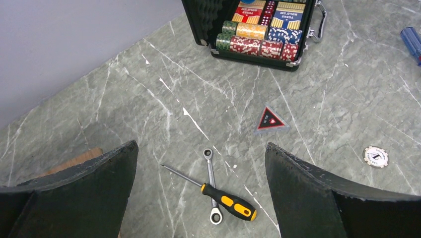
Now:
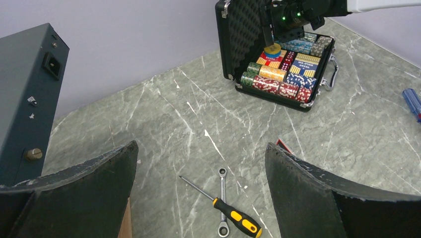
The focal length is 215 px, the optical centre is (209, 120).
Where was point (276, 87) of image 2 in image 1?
[257, 47]
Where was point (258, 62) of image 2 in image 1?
[234, 20]
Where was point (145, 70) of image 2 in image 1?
[106, 48]
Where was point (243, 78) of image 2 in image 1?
[218, 41]
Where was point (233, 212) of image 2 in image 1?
[223, 198]
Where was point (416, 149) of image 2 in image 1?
[417, 98]
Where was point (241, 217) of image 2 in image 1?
[232, 202]
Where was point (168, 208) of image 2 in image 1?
[154, 202]
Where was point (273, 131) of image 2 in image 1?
[259, 98]
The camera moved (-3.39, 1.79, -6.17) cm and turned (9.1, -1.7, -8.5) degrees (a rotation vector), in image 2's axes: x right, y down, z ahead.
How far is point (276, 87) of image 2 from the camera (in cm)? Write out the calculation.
Same point in image 1: (257, 47)
Lens distortion: small
With the camera's turn undone = (257, 47) rotated by (-9.1, 1.7, 8.5) degrees = (269, 91)
Shift in x = 269 − 276 = -7 px, too small to triangulate
Depth by eye ≈ 55.0 cm
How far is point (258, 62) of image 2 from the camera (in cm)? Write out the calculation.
Same point in image 1: (234, 20)
Lens distortion: small
With the camera's turn undone = (234, 20) rotated by (-9.1, 1.7, 8.5) degrees = (250, 63)
Shift in x = 250 − 258 = -8 px, too small to triangulate
Depth by eye ≈ 63.0 cm
